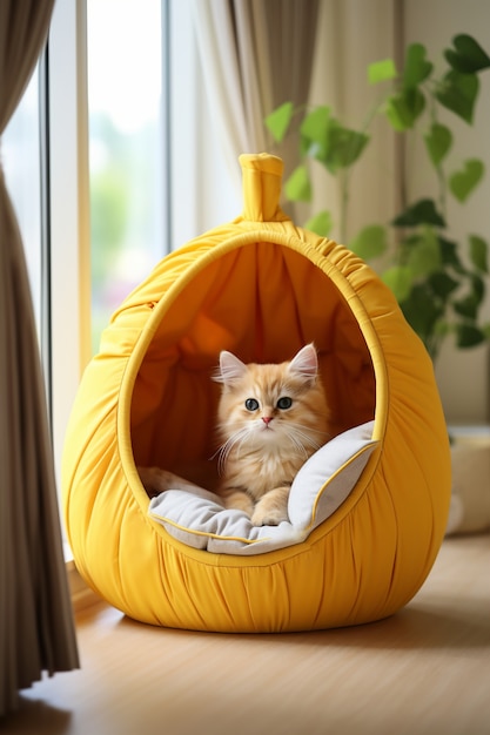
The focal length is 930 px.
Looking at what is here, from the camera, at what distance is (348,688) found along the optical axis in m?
1.88

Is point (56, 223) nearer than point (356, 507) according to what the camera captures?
No

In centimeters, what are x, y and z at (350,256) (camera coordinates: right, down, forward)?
(27, -29, 239)

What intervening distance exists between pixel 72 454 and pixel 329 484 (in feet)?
2.15

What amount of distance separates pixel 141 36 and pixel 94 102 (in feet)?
1.51

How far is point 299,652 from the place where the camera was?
2.07m

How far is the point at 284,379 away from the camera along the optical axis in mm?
2395

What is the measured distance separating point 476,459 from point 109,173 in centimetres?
169

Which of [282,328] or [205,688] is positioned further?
[282,328]

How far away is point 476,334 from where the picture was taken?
3592 millimetres

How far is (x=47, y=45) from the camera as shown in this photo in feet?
8.80

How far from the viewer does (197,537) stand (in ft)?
6.82

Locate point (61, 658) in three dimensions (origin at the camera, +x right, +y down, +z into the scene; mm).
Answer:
(-349, 553, 1760)

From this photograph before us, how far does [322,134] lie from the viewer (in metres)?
3.36

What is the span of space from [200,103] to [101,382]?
1761 mm

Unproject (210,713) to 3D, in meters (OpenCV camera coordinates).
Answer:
(-0.06, 0.66, 1.76)

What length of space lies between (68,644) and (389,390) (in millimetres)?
931

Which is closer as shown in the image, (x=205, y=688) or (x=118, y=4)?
(x=205, y=688)

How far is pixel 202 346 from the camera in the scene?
268 centimetres

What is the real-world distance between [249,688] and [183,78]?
2.53m

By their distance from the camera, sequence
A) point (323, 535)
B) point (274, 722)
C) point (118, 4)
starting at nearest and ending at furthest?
point (274, 722)
point (323, 535)
point (118, 4)

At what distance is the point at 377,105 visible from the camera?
3795 millimetres

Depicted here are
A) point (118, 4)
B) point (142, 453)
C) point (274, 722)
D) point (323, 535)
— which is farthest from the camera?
point (118, 4)
